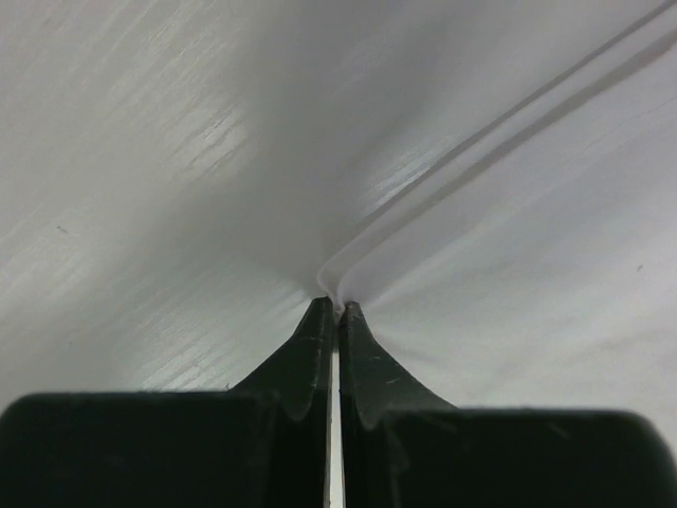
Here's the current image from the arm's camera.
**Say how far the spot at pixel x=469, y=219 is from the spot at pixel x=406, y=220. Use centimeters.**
2.0 cm.

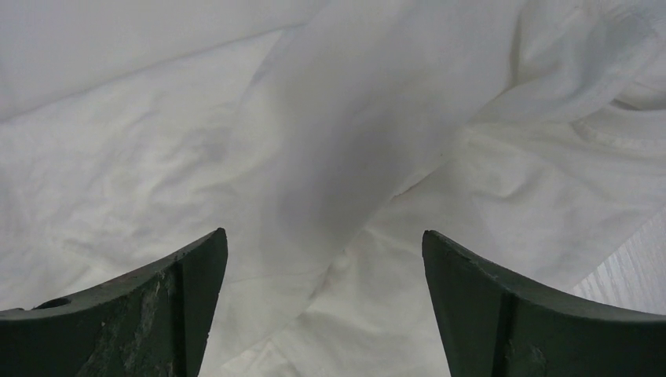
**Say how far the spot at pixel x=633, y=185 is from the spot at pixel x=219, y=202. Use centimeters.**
22.7 cm.

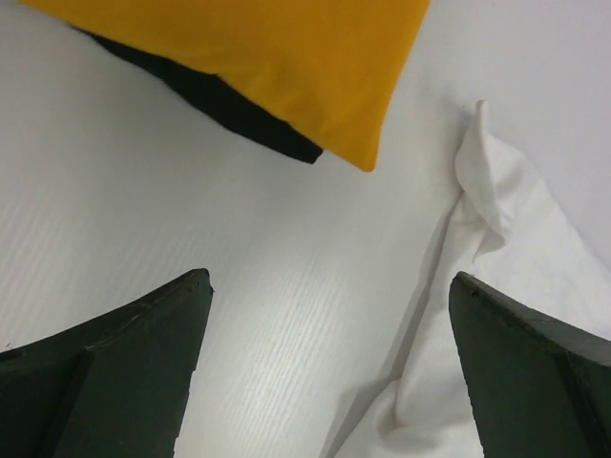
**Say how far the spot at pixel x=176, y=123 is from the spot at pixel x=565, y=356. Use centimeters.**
22.7 cm.

